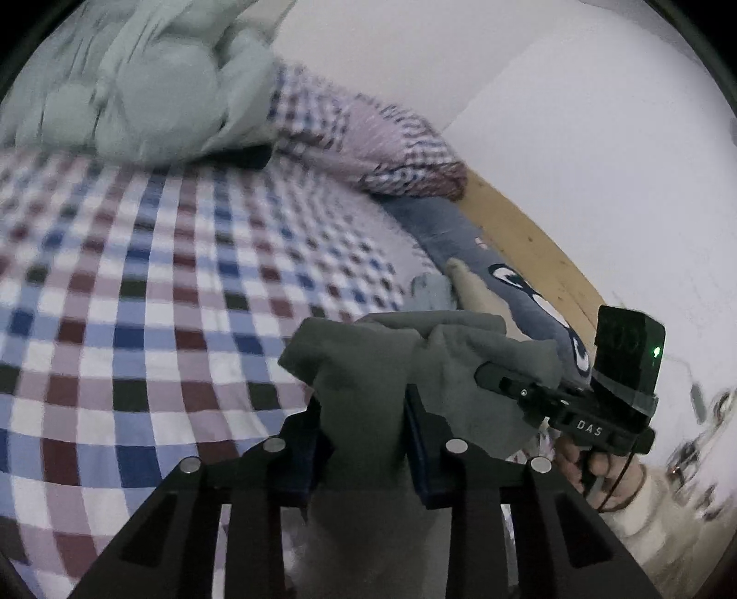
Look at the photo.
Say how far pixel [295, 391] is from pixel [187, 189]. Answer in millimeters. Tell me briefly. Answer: About 302 millimetres apart.
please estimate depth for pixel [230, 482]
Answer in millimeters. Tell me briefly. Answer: 65 millimetres, roughly.
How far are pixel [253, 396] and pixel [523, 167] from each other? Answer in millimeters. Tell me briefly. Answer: Somewhere around 1374 millimetres.
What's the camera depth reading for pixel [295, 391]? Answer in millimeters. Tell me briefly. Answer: Maybe 215 millimetres.
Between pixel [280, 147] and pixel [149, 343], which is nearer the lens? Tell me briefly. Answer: Pixel [149, 343], by the look of it.
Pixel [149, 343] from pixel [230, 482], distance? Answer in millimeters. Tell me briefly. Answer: 148 millimetres or so.
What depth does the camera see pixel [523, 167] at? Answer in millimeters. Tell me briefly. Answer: Depth: 1005 millimetres.
